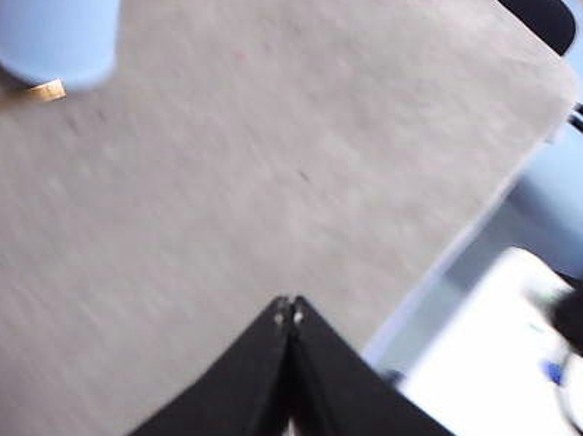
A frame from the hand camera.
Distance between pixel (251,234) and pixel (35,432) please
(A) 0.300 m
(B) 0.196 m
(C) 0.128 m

(B)

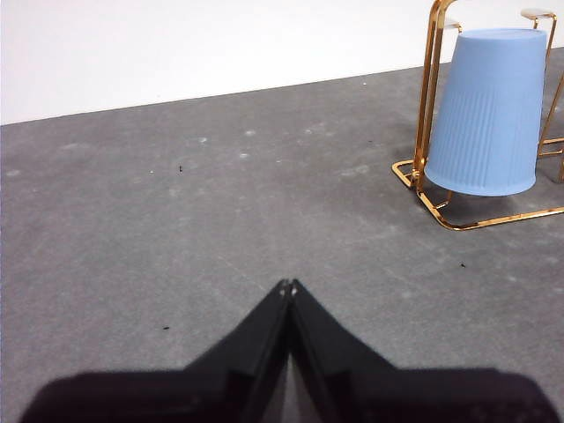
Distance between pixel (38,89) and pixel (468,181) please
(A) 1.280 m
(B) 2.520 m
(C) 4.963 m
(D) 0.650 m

(D)

